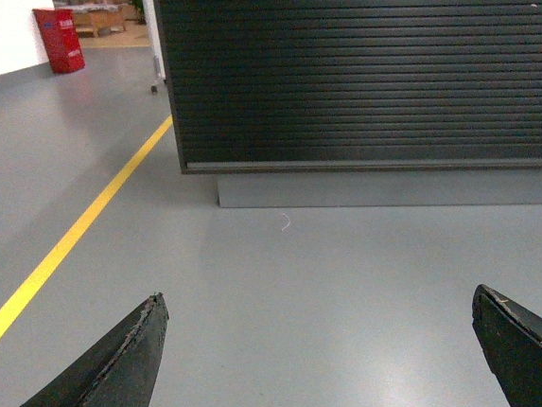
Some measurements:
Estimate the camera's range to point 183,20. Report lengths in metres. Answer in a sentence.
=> Seen from the camera, point 183,20 lies at a depth of 0.966 m.
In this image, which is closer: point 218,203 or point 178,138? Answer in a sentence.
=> Point 218,203 and point 178,138 differ in depth, and the closer of them is point 178,138.
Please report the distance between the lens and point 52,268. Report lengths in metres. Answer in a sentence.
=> The camera's distance to point 52,268 comes out to 1.047 m.
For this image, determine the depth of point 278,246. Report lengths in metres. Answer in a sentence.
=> The distance from the camera to point 278,246 is 1.096 m.
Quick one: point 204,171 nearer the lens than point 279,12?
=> No.
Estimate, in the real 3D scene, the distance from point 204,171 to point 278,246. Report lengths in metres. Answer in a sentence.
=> Taking depth into account, point 204,171 and point 278,246 are 0.320 m apart.
